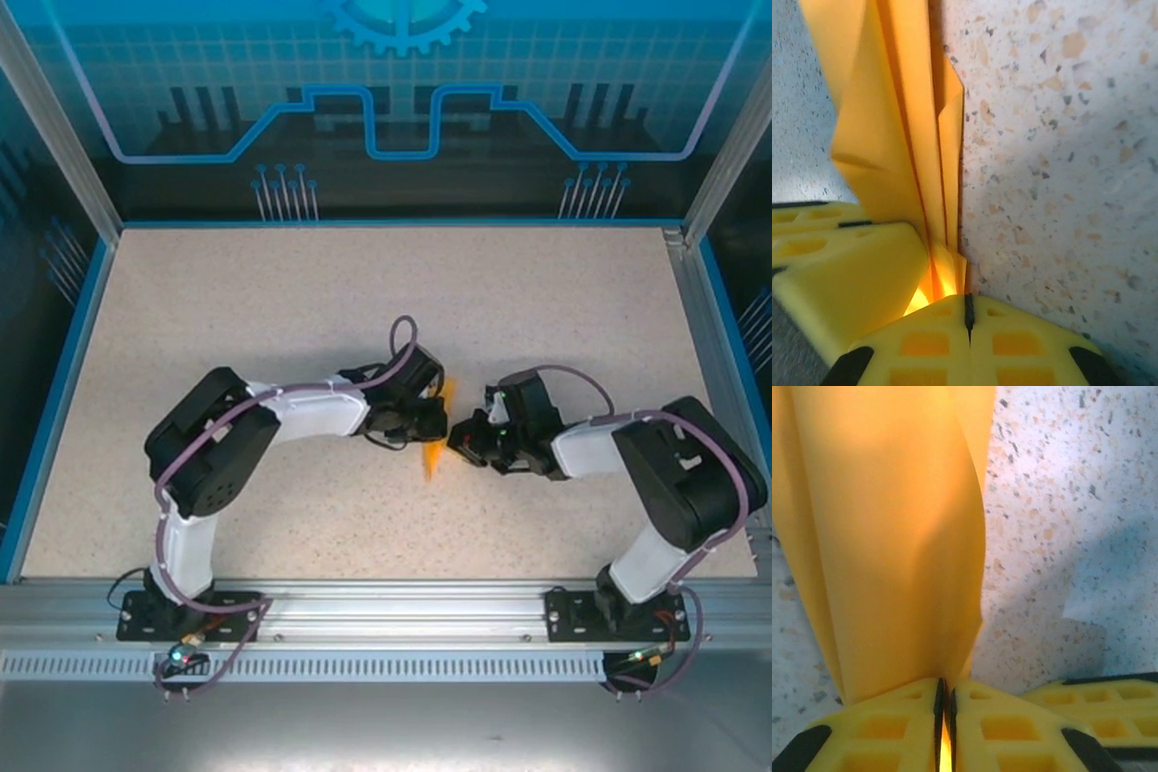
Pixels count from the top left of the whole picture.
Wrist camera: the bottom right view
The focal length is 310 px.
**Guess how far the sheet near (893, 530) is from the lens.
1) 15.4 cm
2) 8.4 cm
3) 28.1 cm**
2

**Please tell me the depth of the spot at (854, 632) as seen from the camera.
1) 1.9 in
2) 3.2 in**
2

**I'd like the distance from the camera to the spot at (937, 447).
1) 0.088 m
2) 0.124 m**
1

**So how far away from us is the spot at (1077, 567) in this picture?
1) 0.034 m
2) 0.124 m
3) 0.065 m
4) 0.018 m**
2

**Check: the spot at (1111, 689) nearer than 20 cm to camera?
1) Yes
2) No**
1

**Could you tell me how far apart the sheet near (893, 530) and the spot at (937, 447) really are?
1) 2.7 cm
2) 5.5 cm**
1

